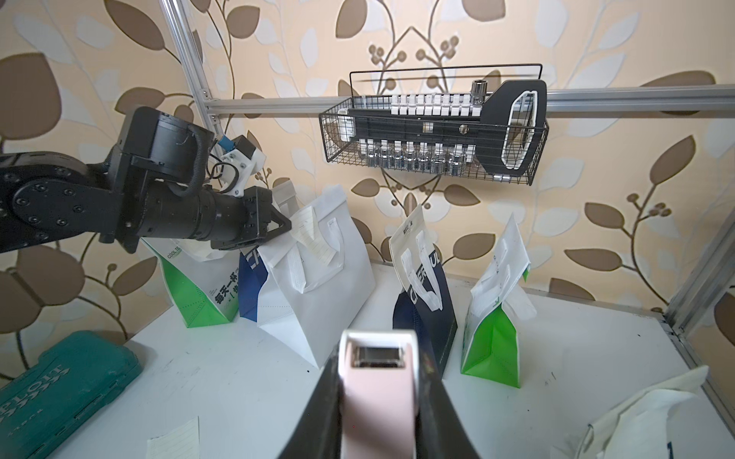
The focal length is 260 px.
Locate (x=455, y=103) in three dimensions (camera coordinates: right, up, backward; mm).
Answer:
(127, 174, -398)

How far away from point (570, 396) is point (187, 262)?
76.5 centimetres

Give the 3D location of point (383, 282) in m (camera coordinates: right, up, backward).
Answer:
(0.028, -0.147, -0.700)

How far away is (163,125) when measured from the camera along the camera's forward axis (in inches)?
10.25

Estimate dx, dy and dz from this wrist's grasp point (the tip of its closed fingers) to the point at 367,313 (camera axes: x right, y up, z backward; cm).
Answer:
(-1.4, -14.8, -52.1)

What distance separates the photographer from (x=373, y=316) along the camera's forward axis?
60.6 centimetres

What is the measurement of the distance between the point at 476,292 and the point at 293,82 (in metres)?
0.617

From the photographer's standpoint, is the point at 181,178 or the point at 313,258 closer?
the point at 181,178

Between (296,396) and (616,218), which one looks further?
(616,218)

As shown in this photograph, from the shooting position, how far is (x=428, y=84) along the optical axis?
1.783 ft

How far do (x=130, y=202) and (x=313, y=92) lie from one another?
48.6cm

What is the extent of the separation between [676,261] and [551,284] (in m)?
0.222

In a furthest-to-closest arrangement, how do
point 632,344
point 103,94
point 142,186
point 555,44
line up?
point 103,94 → point 632,344 → point 555,44 → point 142,186

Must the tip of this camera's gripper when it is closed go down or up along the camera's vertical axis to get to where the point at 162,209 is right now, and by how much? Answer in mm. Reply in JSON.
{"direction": "up", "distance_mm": 66}

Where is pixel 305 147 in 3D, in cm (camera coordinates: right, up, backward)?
(-18.7, 20.1, -71.3)

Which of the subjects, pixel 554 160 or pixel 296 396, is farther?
pixel 554 160

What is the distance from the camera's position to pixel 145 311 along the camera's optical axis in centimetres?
66.2

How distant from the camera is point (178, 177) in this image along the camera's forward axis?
272mm

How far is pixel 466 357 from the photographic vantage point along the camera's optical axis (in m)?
0.460

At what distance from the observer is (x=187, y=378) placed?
1.692 feet

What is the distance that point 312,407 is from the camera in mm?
62

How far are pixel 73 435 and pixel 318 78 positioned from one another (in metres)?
0.790

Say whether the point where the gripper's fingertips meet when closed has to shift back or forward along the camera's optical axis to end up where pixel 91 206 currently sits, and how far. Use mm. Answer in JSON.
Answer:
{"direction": "forward", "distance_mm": 132}

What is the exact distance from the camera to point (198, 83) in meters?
0.710

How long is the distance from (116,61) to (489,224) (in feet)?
3.012

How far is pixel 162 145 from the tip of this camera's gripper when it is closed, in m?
0.299

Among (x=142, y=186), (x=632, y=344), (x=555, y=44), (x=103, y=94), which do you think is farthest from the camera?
(x=103, y=94)
